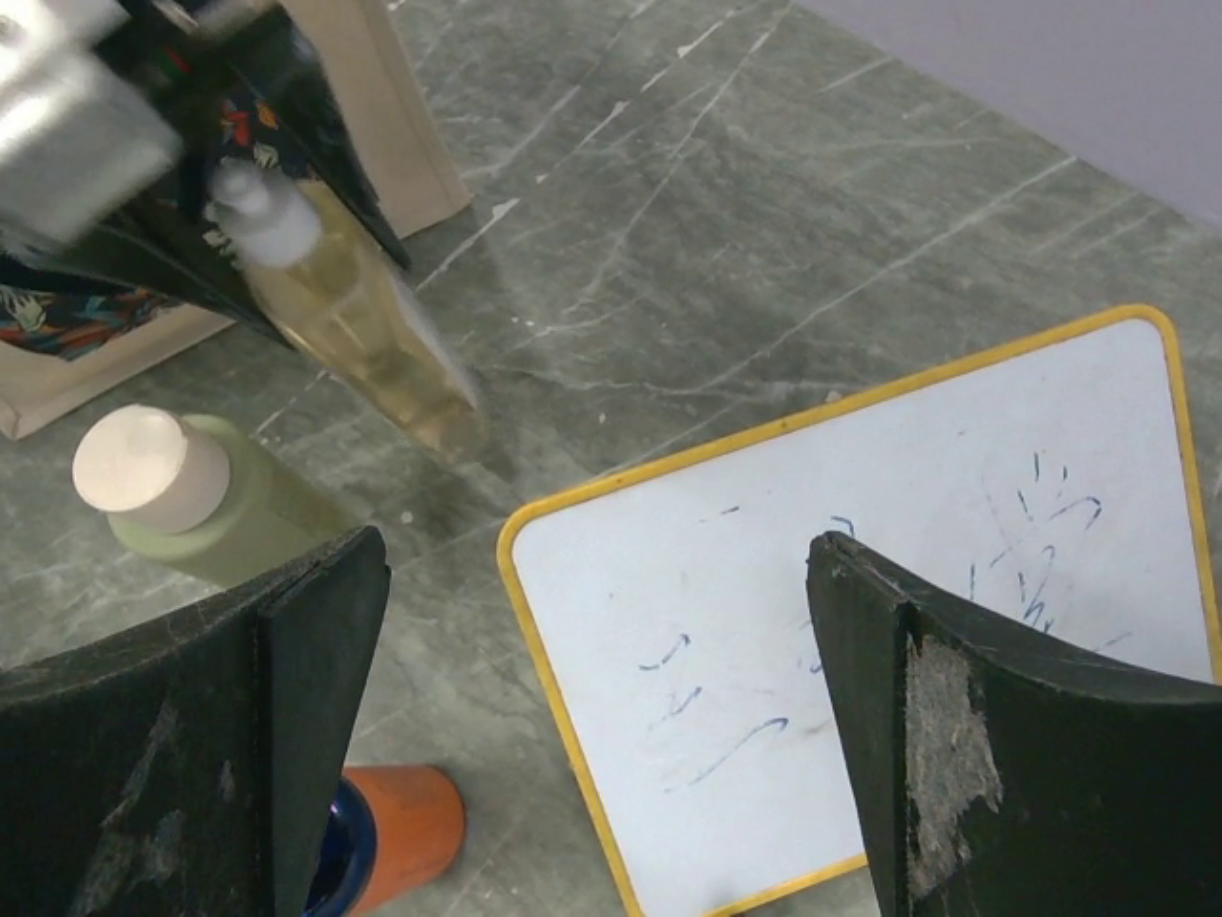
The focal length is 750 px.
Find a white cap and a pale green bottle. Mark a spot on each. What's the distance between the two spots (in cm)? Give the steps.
White cap: at (146, 469), depth ≈ 29.9 cm
Pale green bottle: at (193, 495), depth ≈ 31.0 cm
Offset in the image plane ≈ 1.7 cm
Depth offset = 31.0 - 29.9 = 1.1 cm
Total distance = √(offset in the image plane² + depth offset²) = √(1.7² + 1.1²) = 2.0 cm
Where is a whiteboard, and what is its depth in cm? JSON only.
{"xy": [1020, 472], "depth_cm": 31.8}
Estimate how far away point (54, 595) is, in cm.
44.7
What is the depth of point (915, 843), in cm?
9.8
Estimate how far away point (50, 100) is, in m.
0.146
